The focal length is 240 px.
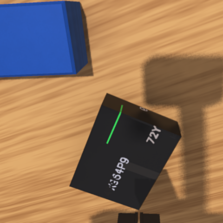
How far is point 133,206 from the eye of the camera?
0.16 meters

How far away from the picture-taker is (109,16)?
135mm

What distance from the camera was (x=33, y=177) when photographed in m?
0.19

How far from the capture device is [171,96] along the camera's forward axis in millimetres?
149

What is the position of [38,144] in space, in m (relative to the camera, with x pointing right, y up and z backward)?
(-0.052, -0.024, -0.177)

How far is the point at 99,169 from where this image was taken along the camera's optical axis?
15.3cm

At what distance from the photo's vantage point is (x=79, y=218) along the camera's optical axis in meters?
0.20

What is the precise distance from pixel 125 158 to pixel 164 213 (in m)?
0.08

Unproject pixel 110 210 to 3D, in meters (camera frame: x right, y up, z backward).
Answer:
(0.000, -0.080, -0.195)

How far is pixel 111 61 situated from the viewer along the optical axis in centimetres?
14.6

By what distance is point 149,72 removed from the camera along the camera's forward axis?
5.71 inches

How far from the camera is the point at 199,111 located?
0.15 metres

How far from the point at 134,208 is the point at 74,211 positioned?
62 millimetres

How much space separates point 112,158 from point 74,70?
59 mm

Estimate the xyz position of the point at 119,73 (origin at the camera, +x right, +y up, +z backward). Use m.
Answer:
(0.005, 0.024, -0.148)
